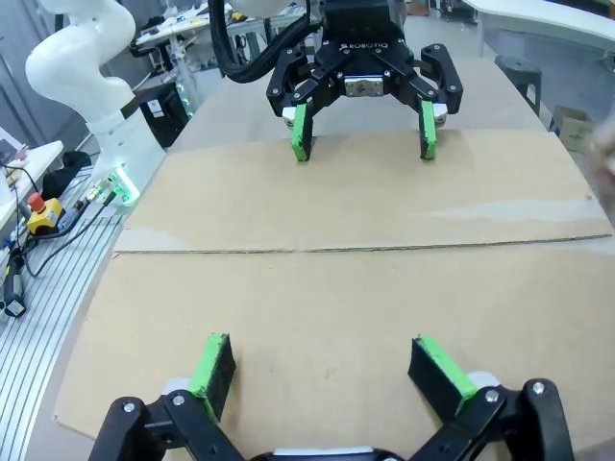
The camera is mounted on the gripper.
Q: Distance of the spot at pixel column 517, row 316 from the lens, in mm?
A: Approximately 136 mm
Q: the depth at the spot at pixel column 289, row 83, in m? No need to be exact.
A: Approximately 0.27 m
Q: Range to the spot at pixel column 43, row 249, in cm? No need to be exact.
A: Approximately 65 cm
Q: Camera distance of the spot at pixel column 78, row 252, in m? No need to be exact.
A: Approximately 0.61 m
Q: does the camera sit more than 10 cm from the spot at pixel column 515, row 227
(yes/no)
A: Yes
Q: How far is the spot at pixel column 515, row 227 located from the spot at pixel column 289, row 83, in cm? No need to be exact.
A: Approximately 20 cm
